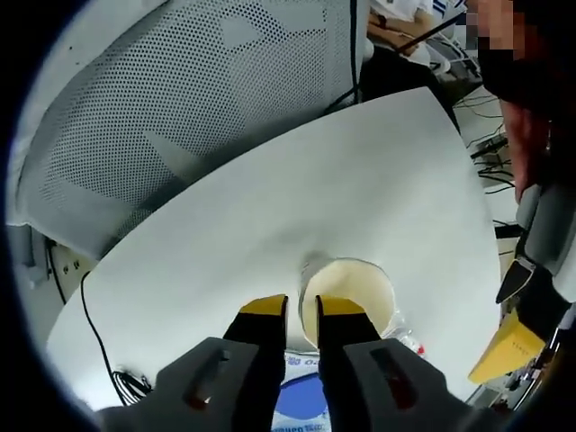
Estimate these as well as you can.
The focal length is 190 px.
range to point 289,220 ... 0.180 m.
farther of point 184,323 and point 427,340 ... Point 427,340.
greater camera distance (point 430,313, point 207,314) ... Point 430,313.
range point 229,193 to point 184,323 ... 0.150 m.
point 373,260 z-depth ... 0.187 m.
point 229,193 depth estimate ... 0.175 m.
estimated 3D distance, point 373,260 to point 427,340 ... 0.188 m.
